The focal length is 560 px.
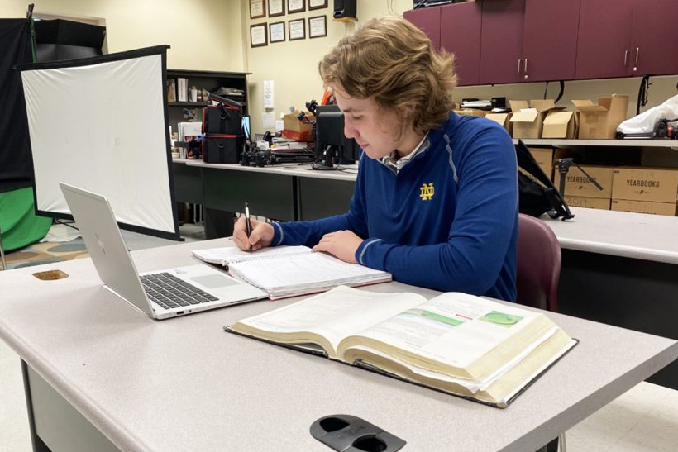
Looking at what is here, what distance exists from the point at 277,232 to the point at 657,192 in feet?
11.3

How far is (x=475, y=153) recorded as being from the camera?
1.17 metres

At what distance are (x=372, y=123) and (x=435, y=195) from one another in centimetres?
21

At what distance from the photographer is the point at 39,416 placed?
121 centimetres

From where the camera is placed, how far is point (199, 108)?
277 inches

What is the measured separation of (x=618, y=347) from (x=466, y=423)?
33cm

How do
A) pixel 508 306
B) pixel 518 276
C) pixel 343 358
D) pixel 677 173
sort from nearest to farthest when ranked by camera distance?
pixel 343 358, pixel 508 306, pixel 518 276, pixel 677 173

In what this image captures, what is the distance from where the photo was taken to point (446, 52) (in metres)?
1.33

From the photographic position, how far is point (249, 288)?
3.55 feet

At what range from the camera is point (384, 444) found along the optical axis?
56 centimetres

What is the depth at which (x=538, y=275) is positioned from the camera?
4.47ft

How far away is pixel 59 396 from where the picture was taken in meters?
1.06

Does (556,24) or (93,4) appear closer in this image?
(556,24)

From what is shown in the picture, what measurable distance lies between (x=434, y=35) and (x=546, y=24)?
1.06 metres

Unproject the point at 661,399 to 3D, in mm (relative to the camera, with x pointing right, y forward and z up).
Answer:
(1204, 2101, -648)

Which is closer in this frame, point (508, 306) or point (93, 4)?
point (508, 306)

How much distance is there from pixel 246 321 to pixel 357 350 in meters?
0.23

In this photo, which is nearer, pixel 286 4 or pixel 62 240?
pixel 62 240

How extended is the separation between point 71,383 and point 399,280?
644mm

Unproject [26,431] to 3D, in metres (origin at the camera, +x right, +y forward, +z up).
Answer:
(-1.08, 1.91, -0.71)

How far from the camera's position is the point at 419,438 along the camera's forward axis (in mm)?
574

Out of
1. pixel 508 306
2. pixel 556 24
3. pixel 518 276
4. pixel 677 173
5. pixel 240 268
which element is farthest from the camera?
pixel 556 24

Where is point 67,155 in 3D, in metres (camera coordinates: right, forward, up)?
(-0.92, 1.88, 0.24)
